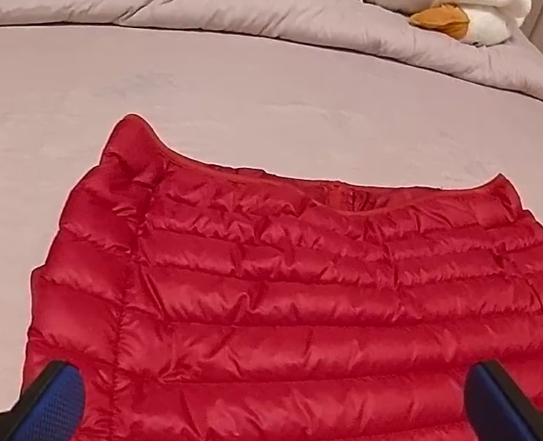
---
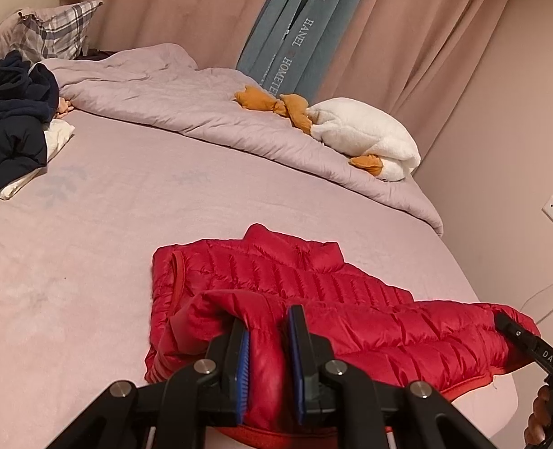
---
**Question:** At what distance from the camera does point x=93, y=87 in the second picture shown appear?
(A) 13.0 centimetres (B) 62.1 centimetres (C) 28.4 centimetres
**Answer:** B

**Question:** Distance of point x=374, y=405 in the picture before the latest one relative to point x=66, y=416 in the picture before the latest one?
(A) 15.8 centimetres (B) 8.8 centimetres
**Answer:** A

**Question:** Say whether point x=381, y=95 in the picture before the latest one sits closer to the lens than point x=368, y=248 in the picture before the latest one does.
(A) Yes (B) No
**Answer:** B

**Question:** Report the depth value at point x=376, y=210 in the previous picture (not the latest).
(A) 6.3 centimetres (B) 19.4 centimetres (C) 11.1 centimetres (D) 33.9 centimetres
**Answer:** D

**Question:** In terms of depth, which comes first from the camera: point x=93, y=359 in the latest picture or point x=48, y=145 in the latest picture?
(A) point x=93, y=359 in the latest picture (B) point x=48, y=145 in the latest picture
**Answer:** A

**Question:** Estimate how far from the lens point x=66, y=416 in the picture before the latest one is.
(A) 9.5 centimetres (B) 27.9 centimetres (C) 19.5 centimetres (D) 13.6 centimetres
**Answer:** A

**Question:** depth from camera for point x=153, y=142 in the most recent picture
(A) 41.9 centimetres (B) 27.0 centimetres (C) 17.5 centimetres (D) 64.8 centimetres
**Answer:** D

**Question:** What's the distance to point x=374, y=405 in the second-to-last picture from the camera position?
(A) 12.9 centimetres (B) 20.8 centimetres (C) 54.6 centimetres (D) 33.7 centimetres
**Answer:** B

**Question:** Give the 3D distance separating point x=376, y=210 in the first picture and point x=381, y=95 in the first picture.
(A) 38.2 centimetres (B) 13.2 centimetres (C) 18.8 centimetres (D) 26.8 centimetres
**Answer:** A

